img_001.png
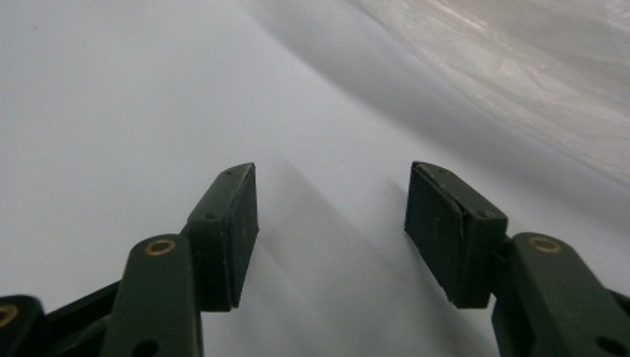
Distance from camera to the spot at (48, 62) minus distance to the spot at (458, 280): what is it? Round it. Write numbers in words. Four inches
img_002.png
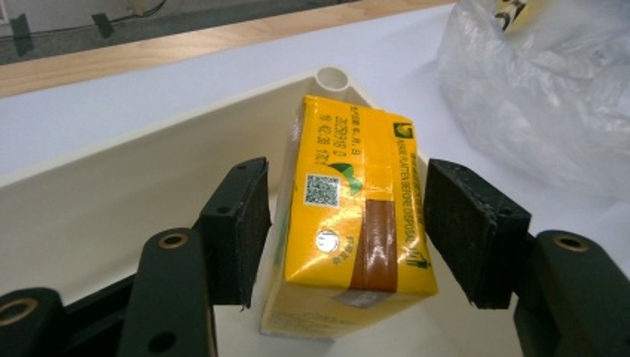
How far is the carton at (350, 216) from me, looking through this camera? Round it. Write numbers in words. Three inches
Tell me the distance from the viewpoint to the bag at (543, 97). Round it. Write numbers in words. Eight inches
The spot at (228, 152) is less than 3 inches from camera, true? No
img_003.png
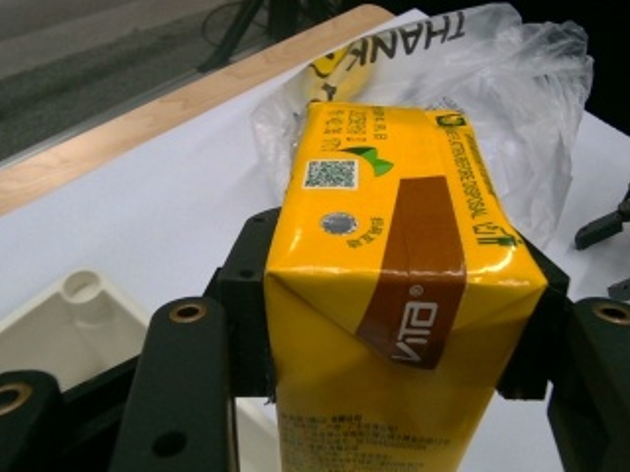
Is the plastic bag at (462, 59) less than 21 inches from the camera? Yes
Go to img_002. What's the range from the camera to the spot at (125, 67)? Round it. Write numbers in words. Eleven inches
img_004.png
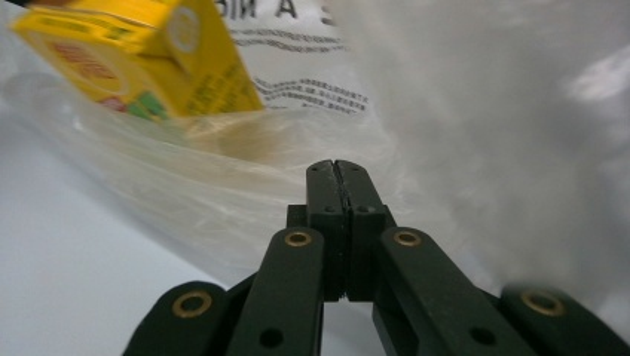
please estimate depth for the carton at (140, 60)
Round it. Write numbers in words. Four inches
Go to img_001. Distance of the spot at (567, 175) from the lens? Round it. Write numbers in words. Four inches
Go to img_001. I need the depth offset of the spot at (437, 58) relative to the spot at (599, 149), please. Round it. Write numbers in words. One inch
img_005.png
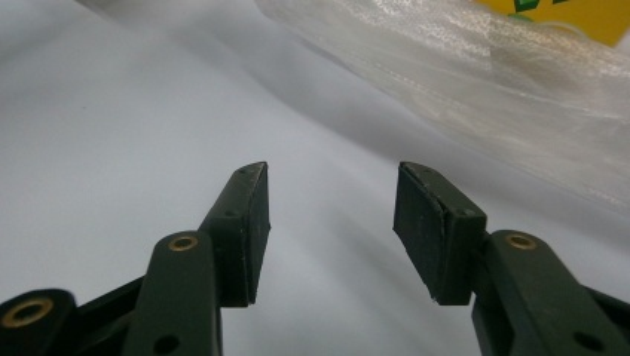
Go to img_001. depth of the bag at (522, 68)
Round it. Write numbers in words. Five inches
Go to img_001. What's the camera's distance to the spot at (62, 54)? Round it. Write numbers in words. Seven inches
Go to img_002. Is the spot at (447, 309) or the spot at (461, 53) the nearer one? The spot at (447, 309)
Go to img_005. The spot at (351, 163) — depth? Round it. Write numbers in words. Six inches
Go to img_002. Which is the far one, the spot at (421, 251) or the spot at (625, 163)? The spot at (625, 163)
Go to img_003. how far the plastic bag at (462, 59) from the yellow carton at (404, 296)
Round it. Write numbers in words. Sixteen inches
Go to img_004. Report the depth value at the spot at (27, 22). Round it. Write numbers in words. Four inches
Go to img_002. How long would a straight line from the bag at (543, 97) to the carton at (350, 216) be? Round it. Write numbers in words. Seven inches
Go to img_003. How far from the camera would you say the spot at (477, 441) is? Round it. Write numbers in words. Eleven inches
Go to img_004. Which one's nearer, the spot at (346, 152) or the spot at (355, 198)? The spot at (355, 198)
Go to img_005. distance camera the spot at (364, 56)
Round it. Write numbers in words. Eight inches
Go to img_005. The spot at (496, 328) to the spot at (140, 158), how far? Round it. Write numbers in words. Eight inches
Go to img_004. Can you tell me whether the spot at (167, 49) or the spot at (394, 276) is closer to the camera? The spot at (394, 276)
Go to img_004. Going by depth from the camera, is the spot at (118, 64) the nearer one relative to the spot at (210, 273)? Yes
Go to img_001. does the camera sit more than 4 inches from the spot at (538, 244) No
